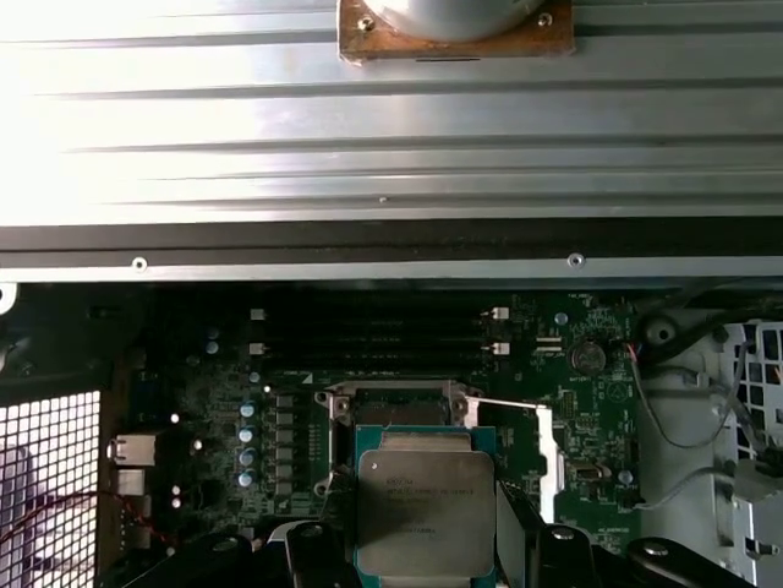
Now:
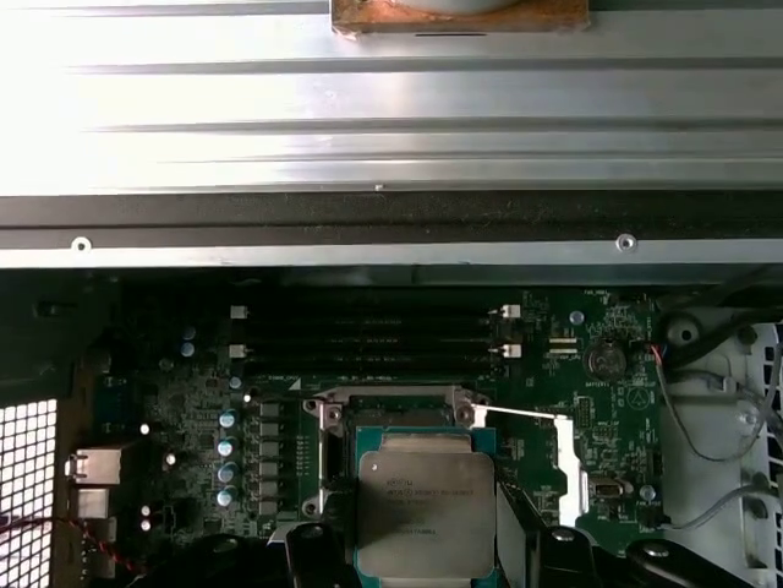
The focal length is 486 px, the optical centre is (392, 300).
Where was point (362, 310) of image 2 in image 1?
[368, 312]
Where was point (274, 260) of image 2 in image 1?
[293, 275]
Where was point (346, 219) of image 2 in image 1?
[350, 242]
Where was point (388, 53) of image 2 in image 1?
[391, 77]
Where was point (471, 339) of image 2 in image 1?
[465, 339]
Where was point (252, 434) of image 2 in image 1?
[269, 423]
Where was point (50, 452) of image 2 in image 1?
[95, 437]
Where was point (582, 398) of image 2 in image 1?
[566, 392]
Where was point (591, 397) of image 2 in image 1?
[574, 391]
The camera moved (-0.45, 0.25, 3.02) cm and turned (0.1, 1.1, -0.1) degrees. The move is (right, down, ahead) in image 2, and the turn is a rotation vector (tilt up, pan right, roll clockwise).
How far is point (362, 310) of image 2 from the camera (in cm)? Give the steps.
Match in image 1: (368, 312)
Lens distortion: small
Corrected for the turn = (368, 312) rotated by (-0.1, -1.1, 0.1) degrees = (359, 313)
Disparity in x = 359 - 362 = -3 px, too small to triangulate
Depth ≈ 26.8 cm
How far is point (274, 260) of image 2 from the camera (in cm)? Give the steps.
Match in image 1: (293, 275)
Lens distortion: small
Corrected for the turn = (293, 275) rotated by (-0.1, -1.1, 0.1) degrees = (283, 276)
Disparity in y = 276 - 260 = 16 px
Pixels from centre = 276 - 300 = -24 px
Depth = (focal length · move down - pixels from centre · move ahead) / disparity = (486 · 0.25 - (-24) · 3.02) / 16 = (121.5 - (-72.48)) / 16 = 193.98 / 16 = 12.1 cm
